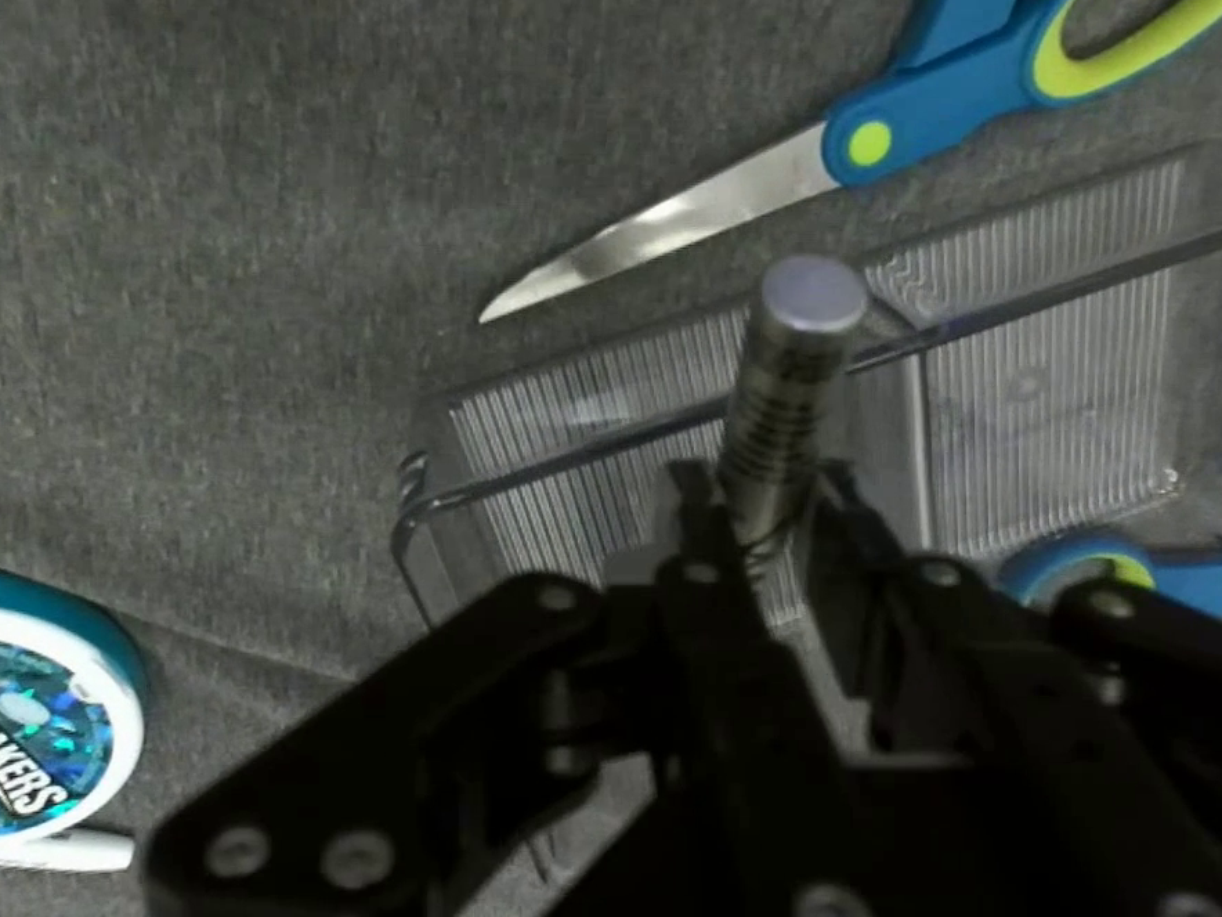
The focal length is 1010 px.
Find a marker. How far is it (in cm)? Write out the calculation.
Location: (785, 397)
Edge pixels: (732, 388), (821, 414)
Span in the image = √((821 − 732)² + (414 − 388)²) = 93 px
Actual span ≈ 1.4 cm
Distance = focal length × actual span / span in the image = 1010 × 1.4 / 93 = 15.2 cm
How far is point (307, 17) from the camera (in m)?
0.193
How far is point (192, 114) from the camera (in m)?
0.198
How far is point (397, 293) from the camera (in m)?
0.226
